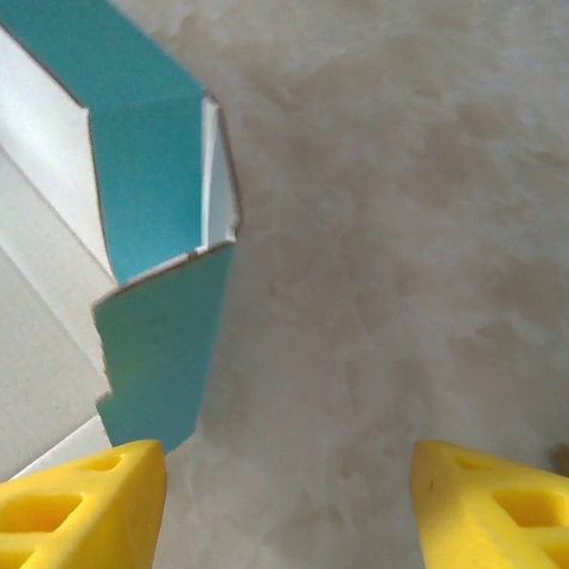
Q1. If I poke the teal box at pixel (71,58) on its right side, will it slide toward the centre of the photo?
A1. No.

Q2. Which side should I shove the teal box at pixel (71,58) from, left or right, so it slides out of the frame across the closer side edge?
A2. Right.

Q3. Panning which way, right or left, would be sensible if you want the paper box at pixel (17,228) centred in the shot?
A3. Left.

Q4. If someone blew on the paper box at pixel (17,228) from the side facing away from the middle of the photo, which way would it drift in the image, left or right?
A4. Right.

